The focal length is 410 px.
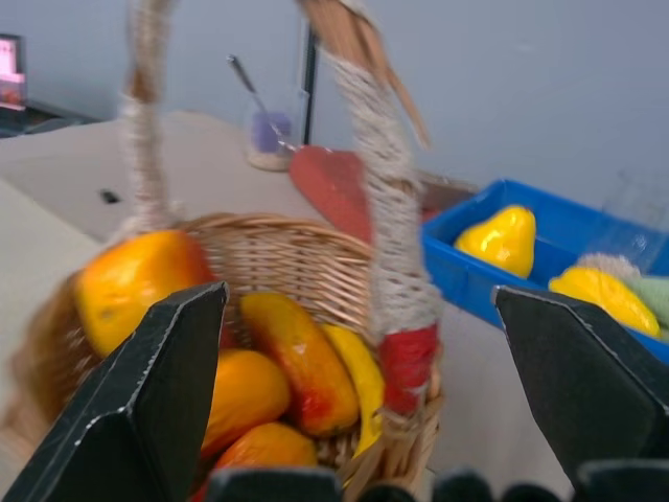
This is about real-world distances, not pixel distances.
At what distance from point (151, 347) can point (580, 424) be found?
74 millimetres

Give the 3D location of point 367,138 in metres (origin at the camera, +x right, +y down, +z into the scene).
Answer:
(0.010, -0.030, 0.109)

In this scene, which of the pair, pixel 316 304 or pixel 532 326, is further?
pixel 316 304

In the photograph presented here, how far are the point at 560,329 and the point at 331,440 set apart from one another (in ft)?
0.636

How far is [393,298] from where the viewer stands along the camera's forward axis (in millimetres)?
120

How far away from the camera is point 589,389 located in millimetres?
69

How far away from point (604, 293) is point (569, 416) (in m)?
0.332

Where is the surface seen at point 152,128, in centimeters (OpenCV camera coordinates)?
(-9.1, -6.4, 21.3)

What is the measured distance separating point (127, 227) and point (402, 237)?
19.2 centimetres

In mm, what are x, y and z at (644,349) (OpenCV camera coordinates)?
(51, 16, 66)

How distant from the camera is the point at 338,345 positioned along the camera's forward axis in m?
0.271

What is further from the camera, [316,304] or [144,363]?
[316,304]

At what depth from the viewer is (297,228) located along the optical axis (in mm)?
288

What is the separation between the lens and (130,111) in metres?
0.205

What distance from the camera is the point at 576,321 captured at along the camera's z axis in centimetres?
7.3

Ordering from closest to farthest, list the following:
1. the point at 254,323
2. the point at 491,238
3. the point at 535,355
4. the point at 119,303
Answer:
the point at 535,355
the point at 119,303
the point at 254,323
the point at 491,238

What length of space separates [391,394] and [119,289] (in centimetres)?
13.1

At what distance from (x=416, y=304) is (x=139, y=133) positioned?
17.0cm

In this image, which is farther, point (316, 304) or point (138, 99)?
point (316, 304)

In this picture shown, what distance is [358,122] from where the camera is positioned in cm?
10.9

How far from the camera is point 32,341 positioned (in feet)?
0.580

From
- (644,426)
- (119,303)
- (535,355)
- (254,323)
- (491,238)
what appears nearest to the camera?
(644,426)

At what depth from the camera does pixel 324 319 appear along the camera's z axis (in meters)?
0.307
